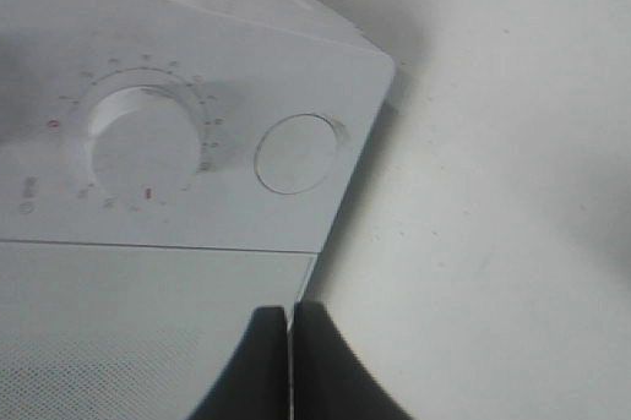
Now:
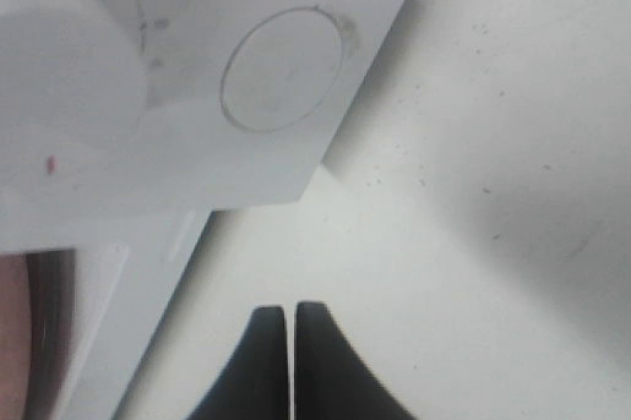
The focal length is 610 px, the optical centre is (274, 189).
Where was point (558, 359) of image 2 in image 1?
[477, 346]
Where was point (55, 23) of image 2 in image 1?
[159, 116]
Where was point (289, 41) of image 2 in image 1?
[298, 134]
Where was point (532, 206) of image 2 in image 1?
[460, 241]
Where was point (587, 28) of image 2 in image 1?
[483, 124]
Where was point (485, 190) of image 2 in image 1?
[436, 234]
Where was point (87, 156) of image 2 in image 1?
[171, 188]
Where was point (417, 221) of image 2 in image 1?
[399, 261]
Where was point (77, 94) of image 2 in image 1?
[167, 152]
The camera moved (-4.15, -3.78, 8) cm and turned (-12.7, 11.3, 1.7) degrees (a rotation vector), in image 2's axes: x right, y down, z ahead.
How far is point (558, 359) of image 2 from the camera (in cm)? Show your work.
In image 1: (477, 346)
Lens distortion: small
With the camera's turn undone = (477, 346) rotated by (12.7, -11.3, -1.7) degrees = (348, 200)
Shift in x = 348 - 558 = -210 px
Pixels from centre = 348 - 274 = 74 px
Depth = (focal length * move right - pixels from centre * move ahead) / shift = (610 * (-4.15) - 74 * 8) / (-210) = (-2531.5 - 592) / (-210) = -3123.5 / (-210) = 14.9 cm
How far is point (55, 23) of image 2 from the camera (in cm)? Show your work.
In image 1: (159, 116)
Lens distortion: small
With the camera's turn undone = (159, 116) rotated by (12.7, -11.3, -1.7) degrees = (12, -31)
Shift in y = -31 - 23 = -54 px
Pixels from centre = -31 - 189 = -220 px
Depth = (focal length * move down - pixels from centre * move ahead) / shift = (610 * (-3.78) - (-220) * 8) / (-54) = (-2305.8 - (-1760)) / (-54) = -545.8 / (-54) = 10.1 cm
